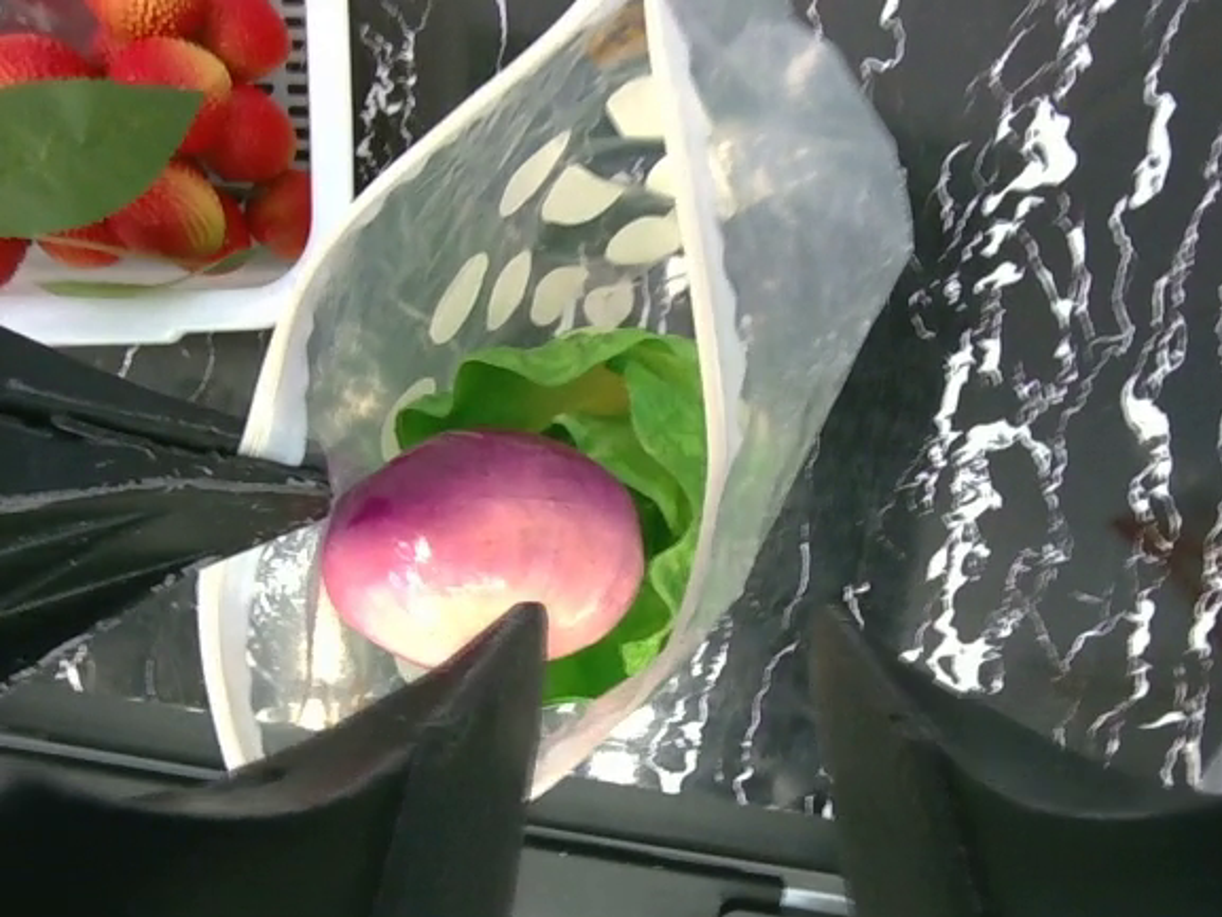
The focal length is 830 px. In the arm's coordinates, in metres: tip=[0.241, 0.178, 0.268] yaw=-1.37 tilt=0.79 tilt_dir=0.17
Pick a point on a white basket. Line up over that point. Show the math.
White basket: pixel (238, 301)
Going straight down, the gripper lands at: (667, 515)
Gap right in the picture: about -0.148 m
Gap up in the picture: about 0.083 m
Picture right, in the arm's axes = (cos(yaw), sin(yaw)) = (cos(-1.37), sin(-1.37)) = (0.199, -0.980)
Picture up, in the arm's axes = (-sin(yaw), cos(yaw)) = (0.980, 0.199)
Move = gap right * picture right + gap up * picture up = -0.148 * (0.199, -0.980) + 0.083 * (0.980, 0.199) = (0.052, 0.162) m
Target = tip + move = (0.241, 0.178) + (0.052, 0.162) = (0.293, 0.340) m
Length of the move = sqrt(0.052^2 + 0.162^2) = 0.170 m
Already lined up (within 0.02 m)? 0.170 >= 0.02, so no
